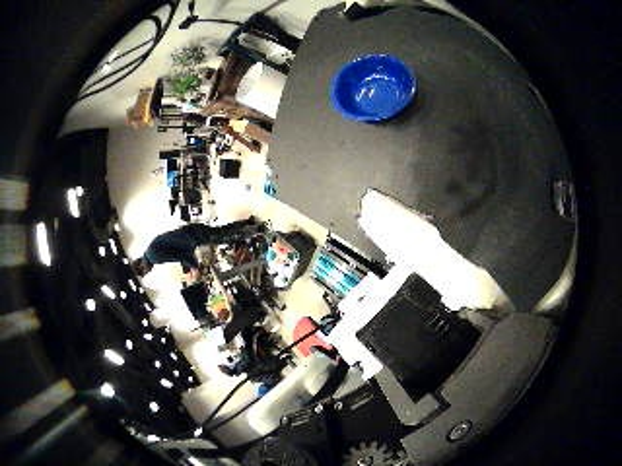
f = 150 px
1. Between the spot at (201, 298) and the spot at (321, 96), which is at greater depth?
the spot at (201, 298)
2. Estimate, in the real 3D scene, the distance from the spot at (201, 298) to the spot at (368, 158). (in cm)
253.5 cm
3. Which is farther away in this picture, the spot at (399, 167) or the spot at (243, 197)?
the spot at (243, 197)
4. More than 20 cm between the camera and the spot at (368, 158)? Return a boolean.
true
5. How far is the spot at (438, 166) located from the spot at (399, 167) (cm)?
7.8 cm
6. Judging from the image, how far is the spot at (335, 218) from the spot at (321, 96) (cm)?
35.0 cm
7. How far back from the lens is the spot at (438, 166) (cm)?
20.6 cm
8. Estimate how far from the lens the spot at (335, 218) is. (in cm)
37.9 cm
